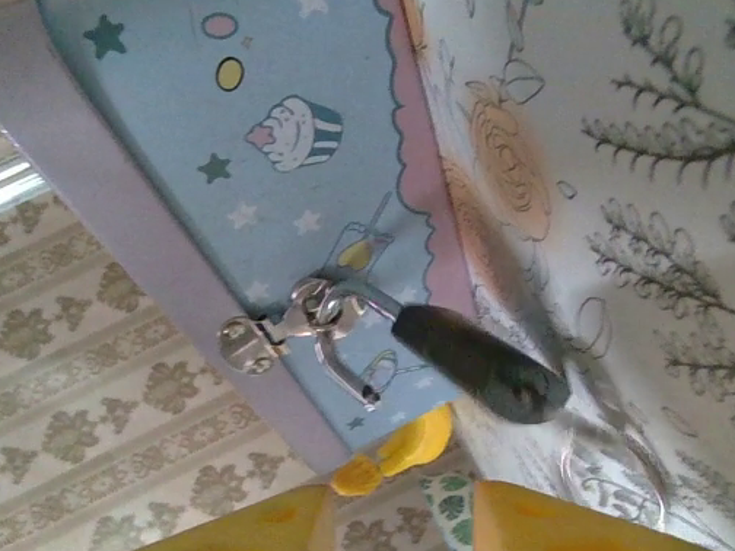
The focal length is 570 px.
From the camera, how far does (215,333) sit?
0.468 ft

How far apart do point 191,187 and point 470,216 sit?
6.3cm

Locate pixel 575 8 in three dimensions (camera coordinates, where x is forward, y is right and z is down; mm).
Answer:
(58, 21, -28)

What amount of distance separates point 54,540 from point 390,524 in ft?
1.35

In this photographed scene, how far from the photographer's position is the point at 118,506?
2.304 feet

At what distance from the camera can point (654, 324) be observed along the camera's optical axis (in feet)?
0.24

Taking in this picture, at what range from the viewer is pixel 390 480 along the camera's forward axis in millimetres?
694

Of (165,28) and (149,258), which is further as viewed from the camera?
(149,258)

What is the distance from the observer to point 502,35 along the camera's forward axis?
7.7 cm

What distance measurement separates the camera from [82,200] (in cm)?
11.0

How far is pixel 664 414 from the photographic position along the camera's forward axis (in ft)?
0.27

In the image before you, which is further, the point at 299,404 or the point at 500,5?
the point at 299,404

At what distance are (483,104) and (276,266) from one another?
0.209 ft

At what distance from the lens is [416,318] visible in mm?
121

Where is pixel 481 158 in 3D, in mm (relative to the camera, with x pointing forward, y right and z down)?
(108, 22, -22)

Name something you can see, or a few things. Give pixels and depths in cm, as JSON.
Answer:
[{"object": "clasp", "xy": [269, 333], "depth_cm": 14.6}]

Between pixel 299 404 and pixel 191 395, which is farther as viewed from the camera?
pixel 191 395

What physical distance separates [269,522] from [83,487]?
750 mm
